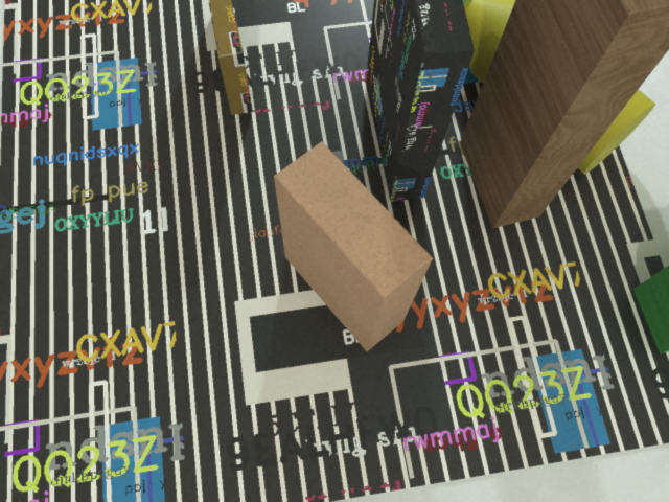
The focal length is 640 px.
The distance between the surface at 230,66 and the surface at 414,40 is 14.9 cm.
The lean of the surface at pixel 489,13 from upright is 54 deg.
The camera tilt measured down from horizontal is 69 deg.
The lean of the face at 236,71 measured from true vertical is 0 deg.
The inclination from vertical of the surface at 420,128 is 0 deg.
